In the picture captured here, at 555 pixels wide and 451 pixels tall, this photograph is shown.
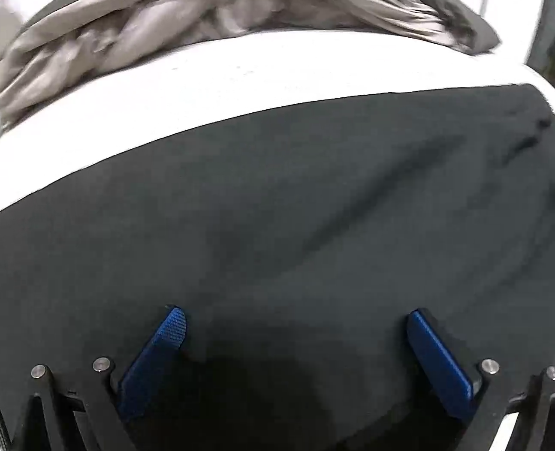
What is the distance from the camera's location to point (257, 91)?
0.309m

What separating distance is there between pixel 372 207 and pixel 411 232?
2.9cm

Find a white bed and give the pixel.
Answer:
(215,83)

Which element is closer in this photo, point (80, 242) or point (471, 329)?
point (471, 329)

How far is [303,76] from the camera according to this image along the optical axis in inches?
13.53

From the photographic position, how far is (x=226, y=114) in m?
0.272

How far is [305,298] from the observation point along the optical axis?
130 mm

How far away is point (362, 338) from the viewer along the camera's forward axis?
4.51 inches

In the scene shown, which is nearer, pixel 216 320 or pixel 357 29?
pixel 216 320

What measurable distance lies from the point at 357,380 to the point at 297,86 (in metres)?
0.334

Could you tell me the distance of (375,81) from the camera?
350 millimetres

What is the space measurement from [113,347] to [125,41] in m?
0.479

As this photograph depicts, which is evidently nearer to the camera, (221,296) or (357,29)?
(221,296)

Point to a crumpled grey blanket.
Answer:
(215, 10)

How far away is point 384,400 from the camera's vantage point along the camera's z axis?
0.095m

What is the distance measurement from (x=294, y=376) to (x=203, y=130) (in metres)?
0.202

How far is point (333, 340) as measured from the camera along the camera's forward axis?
11.6cm

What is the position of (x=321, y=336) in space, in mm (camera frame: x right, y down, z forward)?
(21, 52, 117)

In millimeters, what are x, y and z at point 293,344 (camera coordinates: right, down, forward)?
(7, 56, 116)
